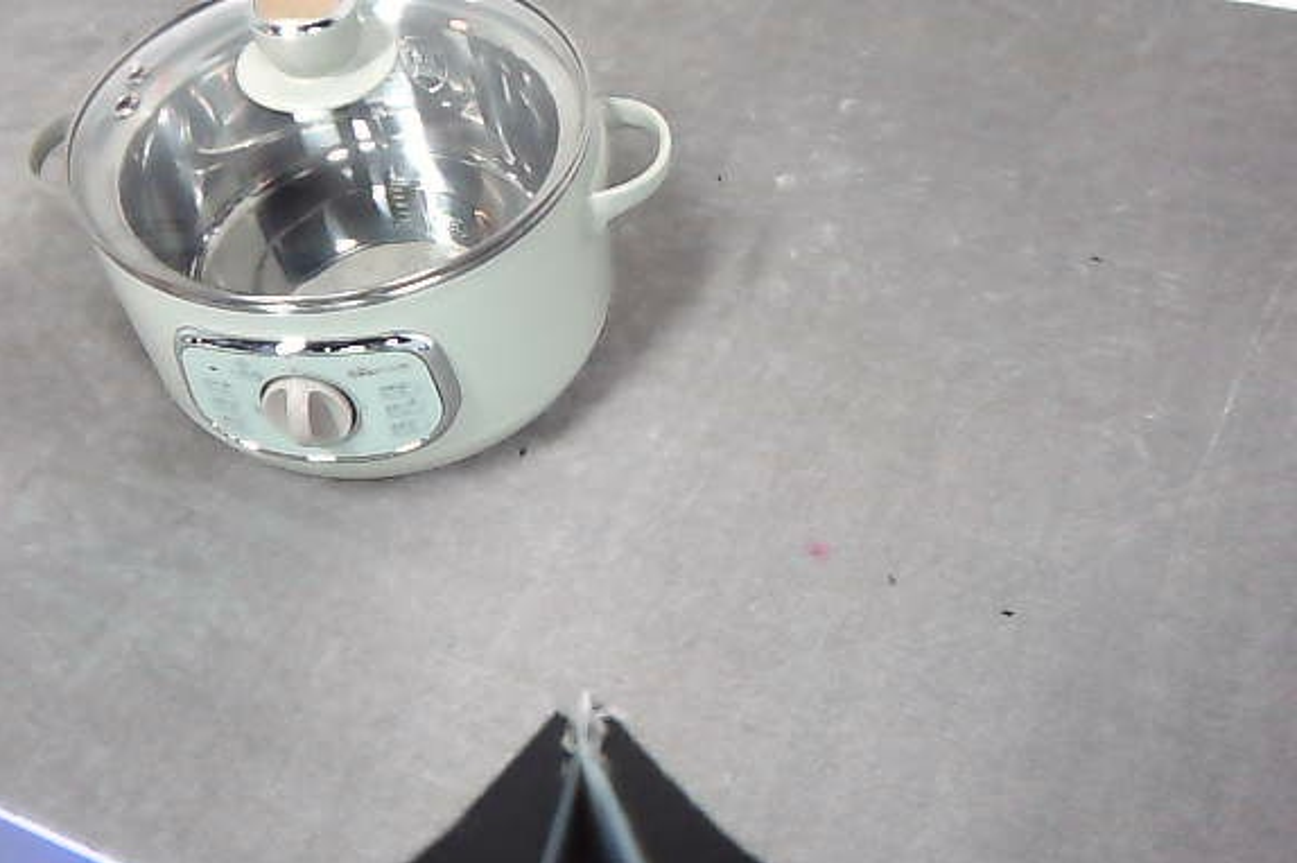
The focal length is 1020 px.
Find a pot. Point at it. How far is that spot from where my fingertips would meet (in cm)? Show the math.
Where the fingertips would meet: pixel (591, 735), depth ≈ 13.4 cm
Pot: pixel (360, 294), depth ≈ 40.8 cm
Ahead = object depth - fingertip depth = 40.8 - 13.4 = 27.4 cm
Right of the fingertips ≈ -9.3 cm
Down from the fingertips ≈ -12.4 cm
Distance = sqrt(ahead^2 + right^2 + down^2) = sqrt(27.4^2 + (-9.3)^2 + (-12.4)^2) = 31.5 cm
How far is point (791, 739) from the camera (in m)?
0.44
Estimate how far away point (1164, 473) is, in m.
0.50
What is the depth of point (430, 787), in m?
0.44
